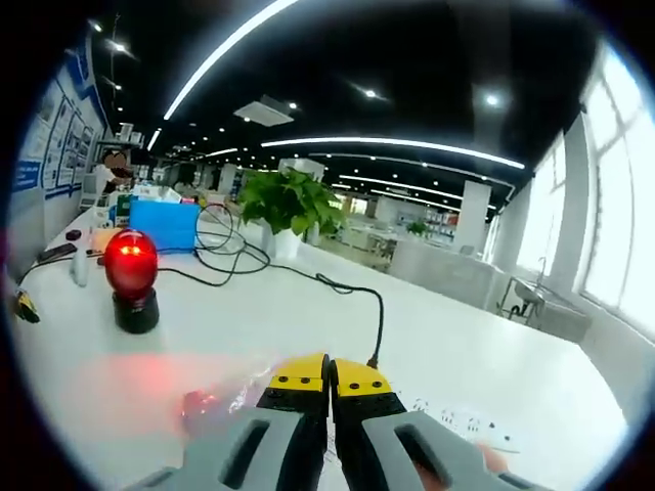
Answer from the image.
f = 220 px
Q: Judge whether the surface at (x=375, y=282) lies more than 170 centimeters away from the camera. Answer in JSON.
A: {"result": false}
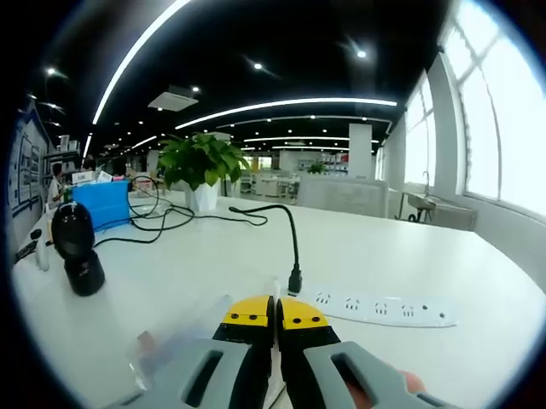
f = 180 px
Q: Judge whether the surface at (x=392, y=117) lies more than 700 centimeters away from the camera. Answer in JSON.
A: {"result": false}
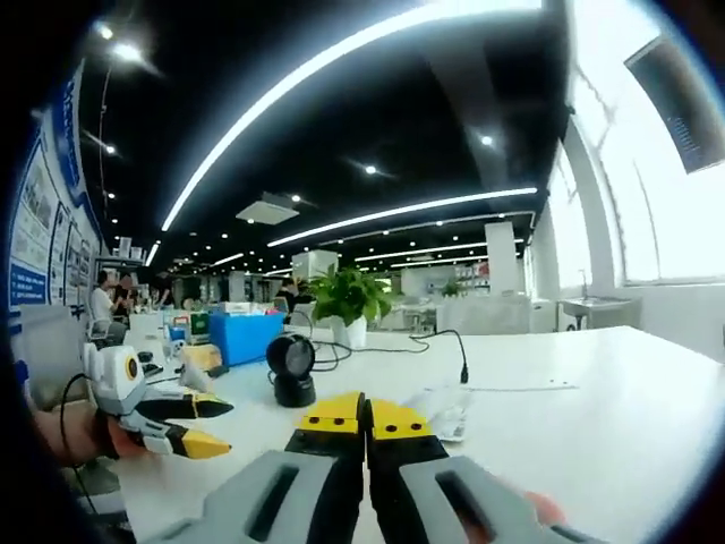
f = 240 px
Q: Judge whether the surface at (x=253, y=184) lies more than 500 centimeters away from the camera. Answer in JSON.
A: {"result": false}
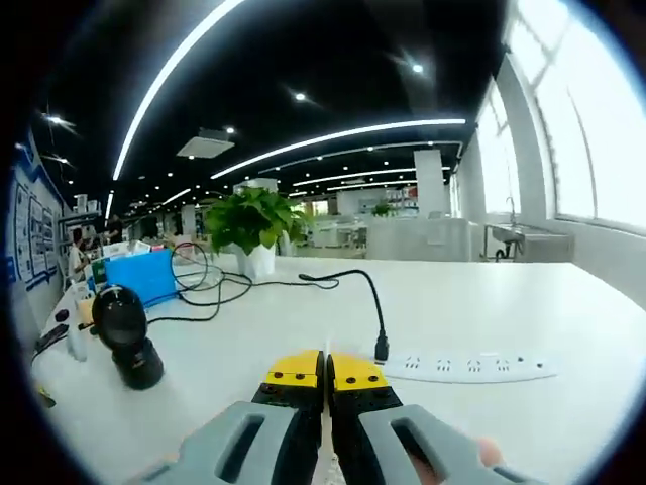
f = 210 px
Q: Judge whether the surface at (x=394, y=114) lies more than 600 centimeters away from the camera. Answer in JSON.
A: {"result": false}
